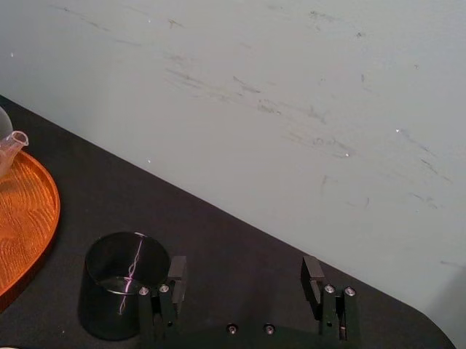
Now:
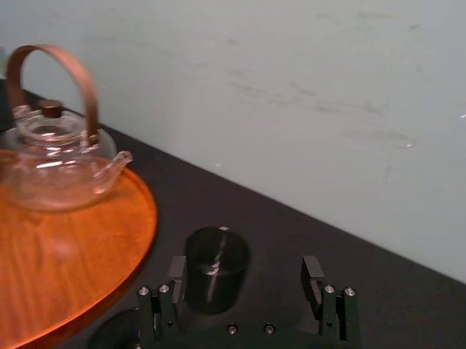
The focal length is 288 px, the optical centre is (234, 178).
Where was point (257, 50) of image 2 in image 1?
[200, 36]
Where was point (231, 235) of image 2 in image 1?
[149, 241]
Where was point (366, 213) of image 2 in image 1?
[301, 222]
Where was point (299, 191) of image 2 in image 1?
[235, 195]
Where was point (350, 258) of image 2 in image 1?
[283, 269]
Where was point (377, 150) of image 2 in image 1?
[316, 157]
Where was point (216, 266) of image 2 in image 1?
[127, 279]
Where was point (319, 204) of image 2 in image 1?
[254, 210]
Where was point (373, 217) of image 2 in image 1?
[308, 226]
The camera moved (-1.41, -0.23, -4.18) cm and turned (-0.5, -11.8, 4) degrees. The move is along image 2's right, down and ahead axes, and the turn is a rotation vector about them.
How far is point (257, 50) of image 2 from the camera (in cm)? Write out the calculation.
In image 1: (200, 36)
Lens distortion: small
Corrected for the turn = (200, 36) rotated by (0.5, 11.8, -4) degrees = (250, 34)
Parallax in y = 34 - 50 = -16 px
Pixels from centre = 34 - 178 = -144 px
Depth = (focal length * move down - pixels from centre * move ahead) / parallax = (288 * (-0.23) - (-144) * (-4.18)) / (-16) = (-66.24 - 601.92) / (-16) = -668.16 / (-16) = 41.8 cm
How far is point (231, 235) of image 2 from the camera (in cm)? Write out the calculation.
In image 1: (149, 241)
Lens distortion: small
Corrected for the turn = (149, 241) rotated by (0.5, 11.8, -4) degrees = (215, 240)
Parallax in x = 215 - 231 = -16 px
Pixels from centre = 215 - 234 = -19 px
Depth = (focal length * move right - pixels from centre * move ahead) / parallax = (288 * (-1.41) - (-19) * (-4.18)) / (-16) = (-406.08 - 79.42) / (-16) = -485.5 / (-16) = 30.3 cm
